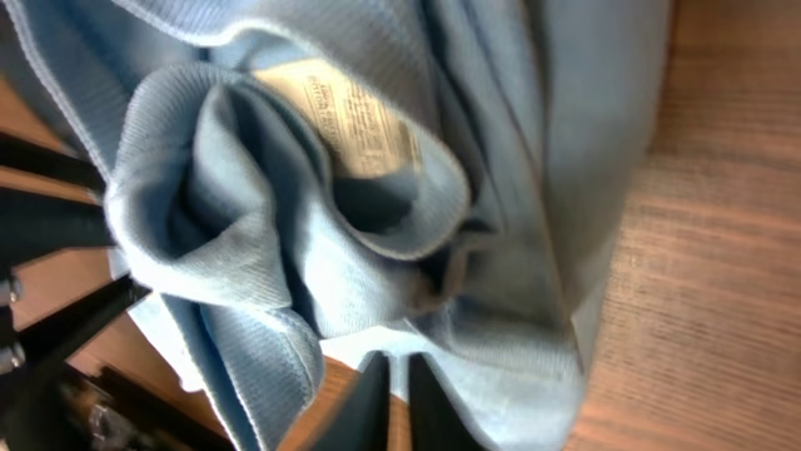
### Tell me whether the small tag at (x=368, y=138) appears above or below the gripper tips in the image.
In the image, the small tag at (x=368, y=138) is above the gripper tips.

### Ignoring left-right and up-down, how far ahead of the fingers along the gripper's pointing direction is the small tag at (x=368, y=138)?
Along the gripper's pointing direction, the small tag at (x=368, y=138) lies ahead of the fingertips by 15 millimeters.

